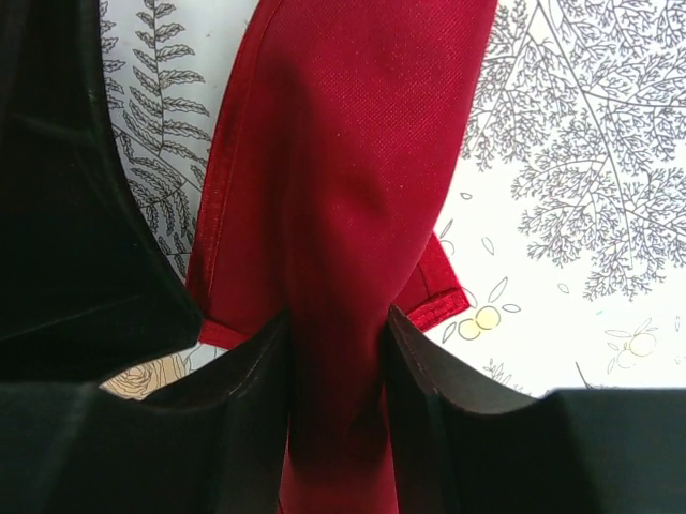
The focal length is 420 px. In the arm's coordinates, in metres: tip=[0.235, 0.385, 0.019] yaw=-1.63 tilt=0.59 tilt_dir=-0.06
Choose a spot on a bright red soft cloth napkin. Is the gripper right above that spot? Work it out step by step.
Bright red soft cloth napkin: pixel (346, 106)
Going straight down, the gripper lands at: (339, 315)
Offset right in the image ≈ 0.003 m
Offset up in the image ≈ 0.068 m
Image right, in the arm's axes = (cos(yaw), sin(yaw)) = (cos(-1.63), sin(-1.63)) = (-0.059, -0.998)
Image up, in the arm's axes = (-sin(yaw), cos(yaw)) = (0.998, -0.059)
Move = offset right × image right + offset up × image up = 0.003 × (-0.059, -0.998) + 0.068 × (0.998, -0.059) = (0.068, -0.007) m
Goal = tip + move = (0.235, 0.385) + (0.068, -0.007) = (0.303, 0.378) m
Length of the move = √(0.068² + (-0.007)²) = 0.068 m
Lined up (within 0.02 m)? 0.068 ≥ 0.02, so no
